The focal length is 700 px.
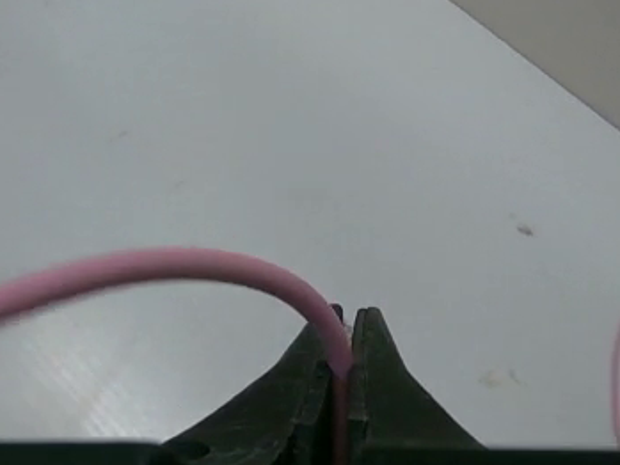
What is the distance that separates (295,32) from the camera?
609 millimetres

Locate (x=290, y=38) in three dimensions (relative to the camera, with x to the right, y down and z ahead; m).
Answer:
(-0.016, -0.168, 0.607)

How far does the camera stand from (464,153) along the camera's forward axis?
0.560 meters

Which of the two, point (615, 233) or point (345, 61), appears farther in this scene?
point (345, 61)

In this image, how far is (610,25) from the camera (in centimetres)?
52.7

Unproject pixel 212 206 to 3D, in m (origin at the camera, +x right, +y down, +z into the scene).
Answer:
(-0.071, -0.019, 0.521)

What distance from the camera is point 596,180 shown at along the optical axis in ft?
1.826

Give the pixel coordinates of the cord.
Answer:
(148, 261)

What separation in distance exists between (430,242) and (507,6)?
0.771ft

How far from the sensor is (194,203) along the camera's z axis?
0.522 meters

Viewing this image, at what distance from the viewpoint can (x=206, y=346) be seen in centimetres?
46.9

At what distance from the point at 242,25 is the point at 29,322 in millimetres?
301

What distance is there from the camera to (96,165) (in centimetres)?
53.1

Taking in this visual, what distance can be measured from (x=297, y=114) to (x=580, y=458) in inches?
21.51

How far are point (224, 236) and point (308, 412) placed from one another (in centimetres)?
42.6

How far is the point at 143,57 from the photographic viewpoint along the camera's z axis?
584mm

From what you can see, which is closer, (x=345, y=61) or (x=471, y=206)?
(x=471, y=206)
